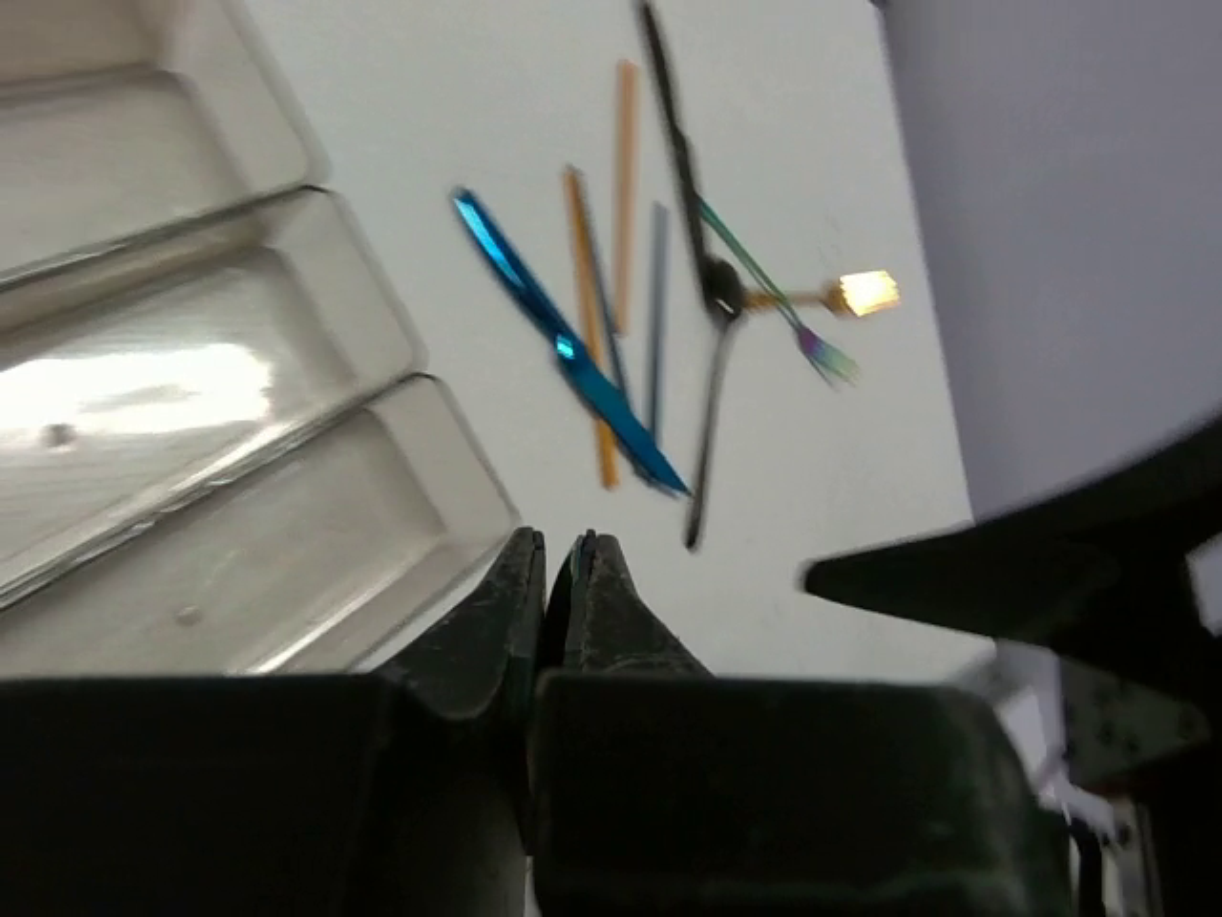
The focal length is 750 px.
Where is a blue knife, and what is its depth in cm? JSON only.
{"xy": [596, 390], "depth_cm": 42.9}
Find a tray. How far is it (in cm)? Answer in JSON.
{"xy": [291, 572], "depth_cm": 31.2}
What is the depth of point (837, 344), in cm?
61.4
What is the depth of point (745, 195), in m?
0.560
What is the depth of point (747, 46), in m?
0.590
